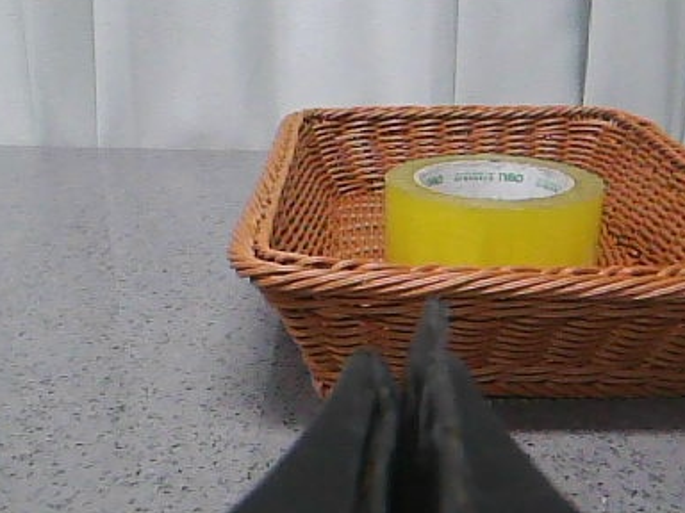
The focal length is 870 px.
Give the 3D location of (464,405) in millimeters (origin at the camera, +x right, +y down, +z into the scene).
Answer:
(14, 17, 100)

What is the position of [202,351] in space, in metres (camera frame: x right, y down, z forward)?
(-0.062, 0.043, 0.401)

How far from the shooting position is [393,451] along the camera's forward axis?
106 mm

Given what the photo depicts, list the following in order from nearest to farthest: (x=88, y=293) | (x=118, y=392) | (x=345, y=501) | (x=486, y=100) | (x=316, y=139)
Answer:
(x=345, y=501), (x=118, y=392), (x=88, y=293), (x=316, y=139), (x=486, y=100)

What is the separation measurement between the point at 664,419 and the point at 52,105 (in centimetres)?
61.7

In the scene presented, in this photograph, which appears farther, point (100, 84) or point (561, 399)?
point (100, 84)

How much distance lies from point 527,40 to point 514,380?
48.3 cm

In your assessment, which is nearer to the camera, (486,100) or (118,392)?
(118,392)

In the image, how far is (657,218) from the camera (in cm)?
47.3

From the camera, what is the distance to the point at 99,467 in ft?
1.03

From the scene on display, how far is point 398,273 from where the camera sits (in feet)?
0.98

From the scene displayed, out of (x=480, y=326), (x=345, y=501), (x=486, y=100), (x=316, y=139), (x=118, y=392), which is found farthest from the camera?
(x=486, y=100)

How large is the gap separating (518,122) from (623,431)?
32.2 centimetres

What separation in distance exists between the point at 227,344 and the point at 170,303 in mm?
63

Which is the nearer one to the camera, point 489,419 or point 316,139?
point 489,419

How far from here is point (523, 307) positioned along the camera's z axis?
30.3 centimetres

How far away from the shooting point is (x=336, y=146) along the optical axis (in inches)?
23.85

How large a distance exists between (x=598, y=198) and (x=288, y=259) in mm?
176

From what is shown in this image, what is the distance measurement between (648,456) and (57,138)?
2.060ft

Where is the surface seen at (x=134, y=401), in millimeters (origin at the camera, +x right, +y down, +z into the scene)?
(-82, 57, 358)

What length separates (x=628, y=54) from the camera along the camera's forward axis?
0.74 meters

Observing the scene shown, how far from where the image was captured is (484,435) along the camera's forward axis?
0.306ft

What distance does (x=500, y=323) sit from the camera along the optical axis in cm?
31.0
